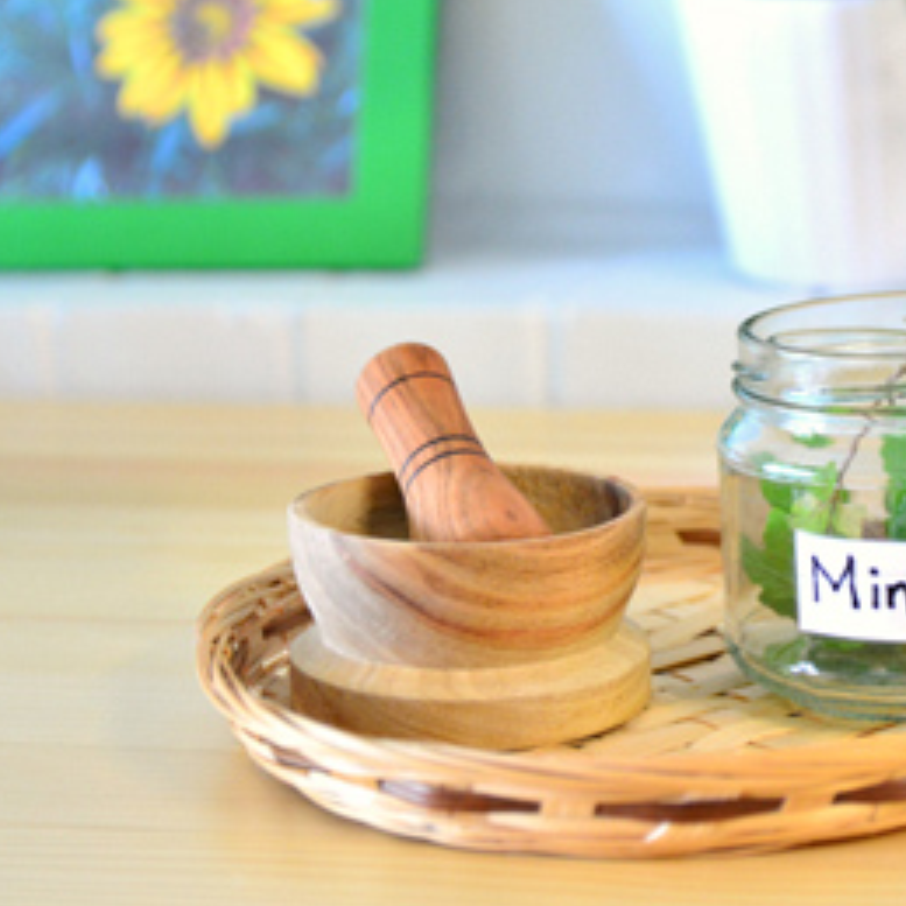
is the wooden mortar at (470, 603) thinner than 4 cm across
No
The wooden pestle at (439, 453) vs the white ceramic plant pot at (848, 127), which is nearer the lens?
The wooden pestle
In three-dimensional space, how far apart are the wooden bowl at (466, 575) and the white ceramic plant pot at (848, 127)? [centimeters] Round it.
47 cm
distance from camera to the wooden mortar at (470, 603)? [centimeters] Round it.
68 cm
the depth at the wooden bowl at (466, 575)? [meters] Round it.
0.67 m
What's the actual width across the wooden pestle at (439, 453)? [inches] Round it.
1 in
